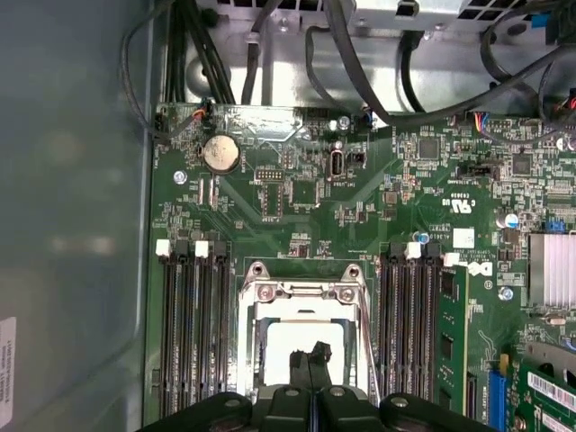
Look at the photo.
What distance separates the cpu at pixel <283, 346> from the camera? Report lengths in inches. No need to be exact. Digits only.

8

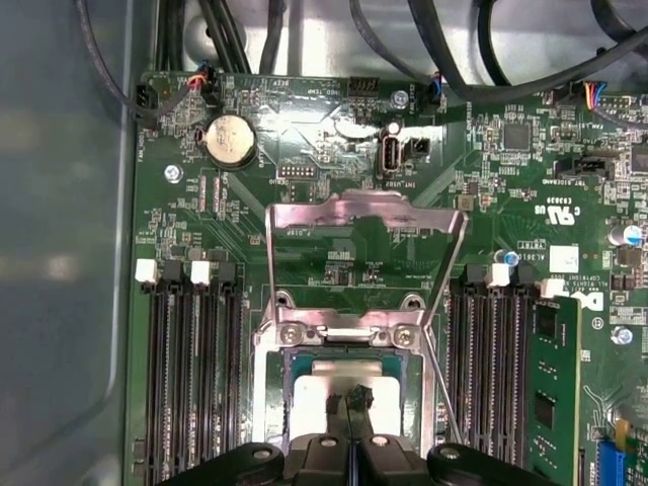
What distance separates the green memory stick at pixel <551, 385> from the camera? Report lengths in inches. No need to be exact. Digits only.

6

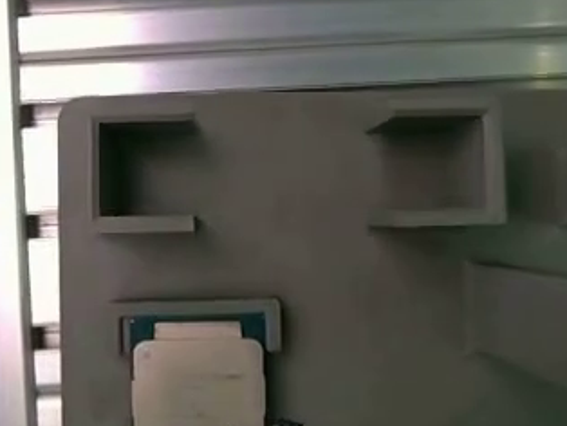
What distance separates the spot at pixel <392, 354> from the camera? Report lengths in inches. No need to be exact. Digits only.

10

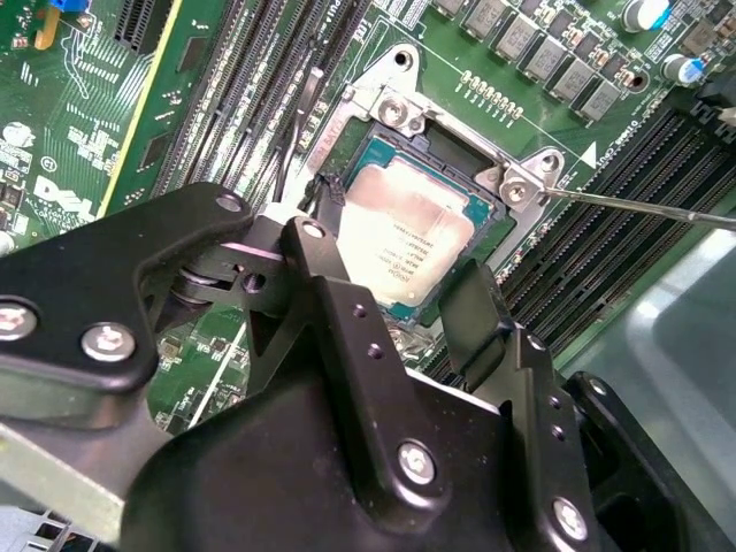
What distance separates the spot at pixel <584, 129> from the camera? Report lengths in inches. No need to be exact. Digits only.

6

